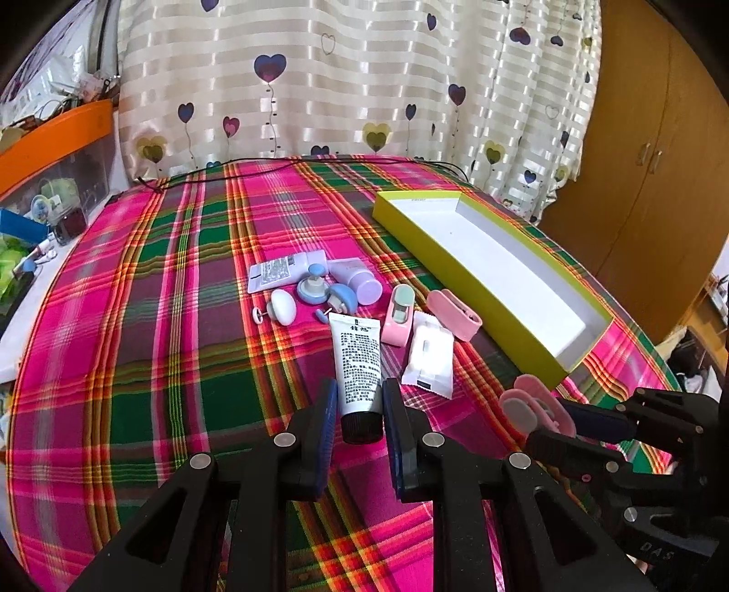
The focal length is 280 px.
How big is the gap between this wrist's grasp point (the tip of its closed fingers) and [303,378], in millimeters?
57

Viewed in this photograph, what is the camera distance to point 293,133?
501 millimetres

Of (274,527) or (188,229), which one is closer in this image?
(274,527)

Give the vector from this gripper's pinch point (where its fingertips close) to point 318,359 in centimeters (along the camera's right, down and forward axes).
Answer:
(-2.9, -0.4, 5.4)

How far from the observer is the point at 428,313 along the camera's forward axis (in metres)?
0.230

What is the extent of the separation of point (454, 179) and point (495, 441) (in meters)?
0.562

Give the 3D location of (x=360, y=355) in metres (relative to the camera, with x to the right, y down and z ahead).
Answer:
(-0.001, 0.020, 0.133)

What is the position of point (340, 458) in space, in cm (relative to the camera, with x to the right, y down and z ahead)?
(-1.2, 8.0, 14.0)

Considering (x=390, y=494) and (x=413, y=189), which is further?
(x=413, y=189)

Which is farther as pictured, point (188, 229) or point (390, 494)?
point (188, 229)

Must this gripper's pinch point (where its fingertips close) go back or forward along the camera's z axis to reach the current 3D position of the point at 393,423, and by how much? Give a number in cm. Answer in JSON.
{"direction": "back", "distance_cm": 4.2}

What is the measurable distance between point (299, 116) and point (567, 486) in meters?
0.694

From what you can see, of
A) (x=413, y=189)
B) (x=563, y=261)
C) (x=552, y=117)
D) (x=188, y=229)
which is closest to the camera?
(x=188, y=229)

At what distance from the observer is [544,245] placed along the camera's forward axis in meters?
0.382

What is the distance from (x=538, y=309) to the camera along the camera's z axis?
10.04 inches

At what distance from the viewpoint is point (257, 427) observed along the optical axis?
0.145 metres

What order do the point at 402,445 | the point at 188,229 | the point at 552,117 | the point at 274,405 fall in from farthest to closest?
the point at 552,117
the point at 188,229
the point at 274,405
the point at 402,445

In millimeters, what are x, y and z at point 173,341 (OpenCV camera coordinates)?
(-141, 21, 175)

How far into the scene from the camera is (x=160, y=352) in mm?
167

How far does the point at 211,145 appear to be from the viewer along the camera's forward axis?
1.506 feet

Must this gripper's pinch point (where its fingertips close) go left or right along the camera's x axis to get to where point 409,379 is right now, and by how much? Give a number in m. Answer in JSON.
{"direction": "right", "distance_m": 0.030}

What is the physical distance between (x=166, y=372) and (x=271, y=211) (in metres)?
0.240

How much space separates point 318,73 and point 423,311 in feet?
1.767

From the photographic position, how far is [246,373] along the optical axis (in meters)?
0.169

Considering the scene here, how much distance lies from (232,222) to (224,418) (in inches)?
9.39

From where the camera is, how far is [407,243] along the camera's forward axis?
0.290 m

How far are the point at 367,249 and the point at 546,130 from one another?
2.911 feet
